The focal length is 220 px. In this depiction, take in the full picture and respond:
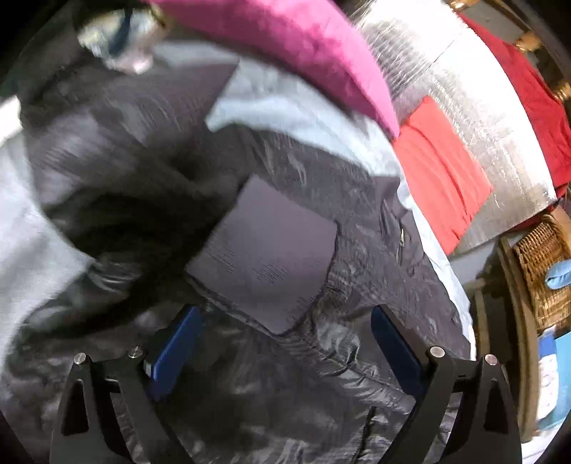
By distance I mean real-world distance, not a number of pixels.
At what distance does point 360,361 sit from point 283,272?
3.19 inches

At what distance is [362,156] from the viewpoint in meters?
0.28

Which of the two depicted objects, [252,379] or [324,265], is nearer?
[252,379]

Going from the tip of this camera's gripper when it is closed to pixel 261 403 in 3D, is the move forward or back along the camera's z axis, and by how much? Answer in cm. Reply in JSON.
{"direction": "back", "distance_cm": 3.0}

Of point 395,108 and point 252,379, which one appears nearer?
point 252,379

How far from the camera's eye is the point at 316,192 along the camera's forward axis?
8.29 inches

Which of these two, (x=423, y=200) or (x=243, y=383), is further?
(x=423, y=200)

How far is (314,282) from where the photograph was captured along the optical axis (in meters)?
0.13

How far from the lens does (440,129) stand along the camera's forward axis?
0.46m

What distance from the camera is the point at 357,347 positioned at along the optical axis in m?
0.13

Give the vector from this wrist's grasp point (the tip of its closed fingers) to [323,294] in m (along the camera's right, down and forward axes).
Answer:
(0.025, -0.004, 0.001)

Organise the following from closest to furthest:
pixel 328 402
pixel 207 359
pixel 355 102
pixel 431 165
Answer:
pixel 207 359
pixel 328 402
pixel 355 102
pixel 431 165

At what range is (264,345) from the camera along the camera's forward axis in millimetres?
117

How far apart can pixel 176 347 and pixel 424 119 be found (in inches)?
28.50

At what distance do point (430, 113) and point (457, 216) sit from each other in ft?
1.05

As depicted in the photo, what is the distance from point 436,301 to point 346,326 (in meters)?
0.25

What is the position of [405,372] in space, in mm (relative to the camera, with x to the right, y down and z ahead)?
(50, 53, 69)

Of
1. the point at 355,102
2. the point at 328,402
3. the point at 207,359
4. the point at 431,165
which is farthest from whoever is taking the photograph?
the point at 431,165

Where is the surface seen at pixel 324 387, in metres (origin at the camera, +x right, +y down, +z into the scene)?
(0.027, 0.096, 0.124)

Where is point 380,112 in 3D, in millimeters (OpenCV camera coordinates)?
(127, -172, 231)

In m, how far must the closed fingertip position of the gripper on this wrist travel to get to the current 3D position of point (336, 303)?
0.03

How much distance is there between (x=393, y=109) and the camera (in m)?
0.24

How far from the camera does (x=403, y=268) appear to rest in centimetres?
24.9

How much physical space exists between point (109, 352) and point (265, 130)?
227mm

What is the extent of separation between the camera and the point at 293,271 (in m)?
0.12

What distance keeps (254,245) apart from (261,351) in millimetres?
60

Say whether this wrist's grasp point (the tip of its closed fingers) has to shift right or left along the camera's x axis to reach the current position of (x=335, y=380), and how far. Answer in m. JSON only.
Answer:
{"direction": "right", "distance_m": 0.034}
